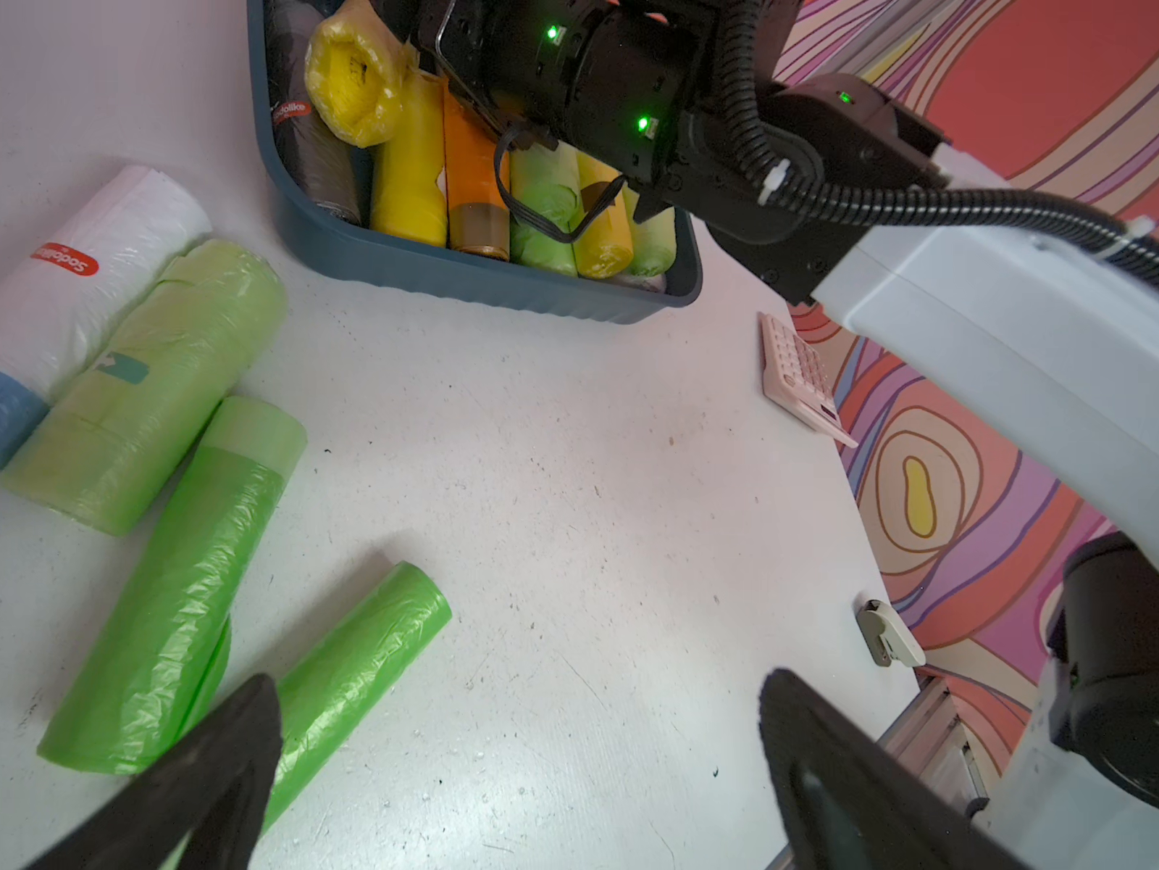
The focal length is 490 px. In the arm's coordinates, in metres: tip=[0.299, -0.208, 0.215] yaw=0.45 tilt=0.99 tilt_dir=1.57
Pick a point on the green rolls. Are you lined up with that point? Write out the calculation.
Green rolls: at (357, 671)
Where the gripper would land if lowered vertically: (318, 666)
Error right in the picture ≈ 0.017 m
Error up in the picture ≈ -0.003 m
Picture right, in the arm's axes = (cos(yaw), sin(yaw)) = (cos(0.45), sin(0.45)) = (0.900, 0.435)
Picture up, in the arm's axes = (-sin(yaw), cos(yaw)) = (-0.435, 0.900)
Move = error right · picture right + error up · picture up = 0.017 · (0.900, 0.435) + (-0.003) · (-0.435, 0.900) = (0.017, 0.005) m
New position = tip + move = (0.299, -0.208) + (0.017, 0.005) = (0.316, -0.203) m
Distance to move = √(0.017² + 0.005²) = 0.018 m
Lined up (within 0.02 m)? 0.018 < 0.02, so yes
